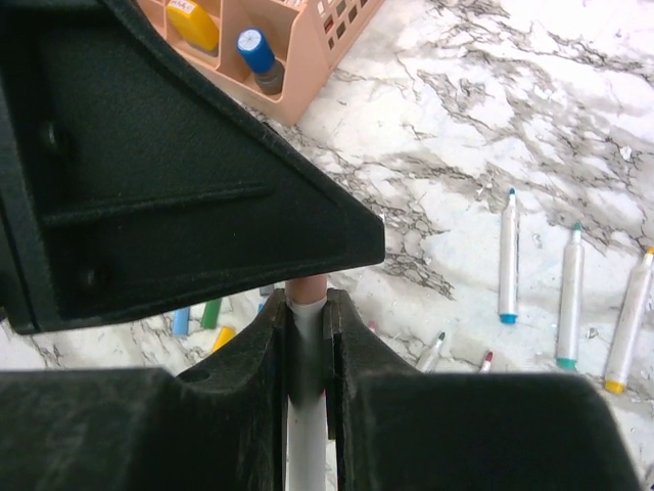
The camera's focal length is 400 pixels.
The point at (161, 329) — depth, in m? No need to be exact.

Approximately 0.38 m.

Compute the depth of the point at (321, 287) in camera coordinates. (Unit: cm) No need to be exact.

Approximately 12 cm.

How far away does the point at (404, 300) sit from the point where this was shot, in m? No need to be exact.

Approximately 0.34 m.

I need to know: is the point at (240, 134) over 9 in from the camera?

No.

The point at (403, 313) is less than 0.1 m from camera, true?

No.

